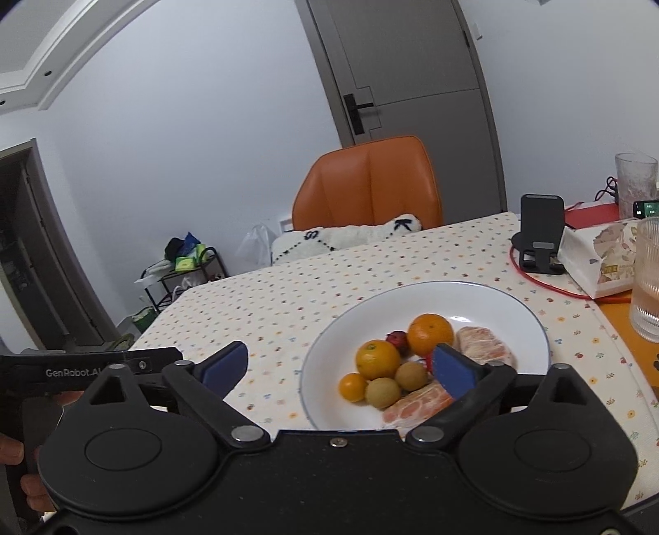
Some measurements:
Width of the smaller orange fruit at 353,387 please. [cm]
2.3

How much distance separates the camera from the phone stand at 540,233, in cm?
33.9

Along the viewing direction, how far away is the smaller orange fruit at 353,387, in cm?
24.3

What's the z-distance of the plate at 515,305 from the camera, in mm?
245

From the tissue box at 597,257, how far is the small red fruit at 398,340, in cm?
22.4

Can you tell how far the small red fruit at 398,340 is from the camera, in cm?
27.5

